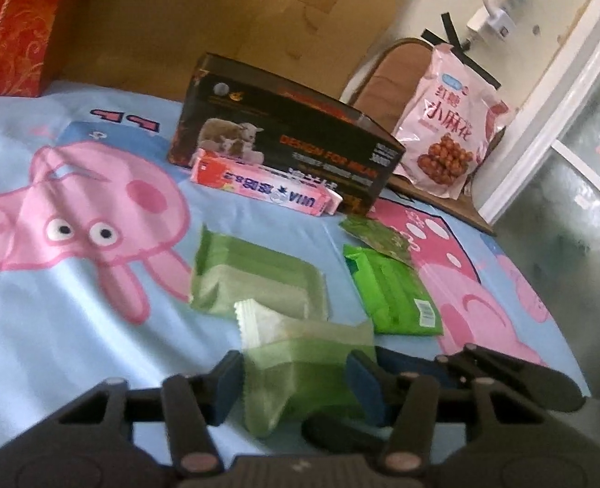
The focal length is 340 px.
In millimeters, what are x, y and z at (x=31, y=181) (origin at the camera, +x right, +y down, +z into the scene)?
(-180, -47, 177)

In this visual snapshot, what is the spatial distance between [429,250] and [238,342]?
27.6 centimetres

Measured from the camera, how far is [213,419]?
90mm

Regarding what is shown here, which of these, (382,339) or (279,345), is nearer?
(279,345)

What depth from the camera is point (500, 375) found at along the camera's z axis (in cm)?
16.1

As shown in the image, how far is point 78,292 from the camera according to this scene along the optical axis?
13.9cm

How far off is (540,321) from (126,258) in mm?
521

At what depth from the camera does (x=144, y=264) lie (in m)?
0.178

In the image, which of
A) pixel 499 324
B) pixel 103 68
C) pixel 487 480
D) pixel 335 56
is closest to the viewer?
pixel 487 480

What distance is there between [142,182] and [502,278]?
469 mm

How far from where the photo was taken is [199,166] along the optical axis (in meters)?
0.254

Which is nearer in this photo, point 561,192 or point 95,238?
point 95,238

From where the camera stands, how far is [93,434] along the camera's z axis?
5.7cm

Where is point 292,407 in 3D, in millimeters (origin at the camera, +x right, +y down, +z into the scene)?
(-3, 70, 136)

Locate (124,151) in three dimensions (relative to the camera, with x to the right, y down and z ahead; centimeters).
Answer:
(-14.5, -8.0, 25.3)

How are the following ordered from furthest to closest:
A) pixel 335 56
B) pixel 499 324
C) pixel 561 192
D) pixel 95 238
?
1. pixel 561 192
2. pixel 335 56
3. pixel 499 324
4. pixel 95 238

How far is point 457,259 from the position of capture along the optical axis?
397mm

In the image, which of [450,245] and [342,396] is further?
[450,245]

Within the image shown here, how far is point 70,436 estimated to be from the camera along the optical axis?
5.4 cm

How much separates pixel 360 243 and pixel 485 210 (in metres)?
0.547

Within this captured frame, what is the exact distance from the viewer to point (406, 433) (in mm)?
64

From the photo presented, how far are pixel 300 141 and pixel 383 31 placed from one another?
1.015 ft

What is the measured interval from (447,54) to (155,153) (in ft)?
1.423
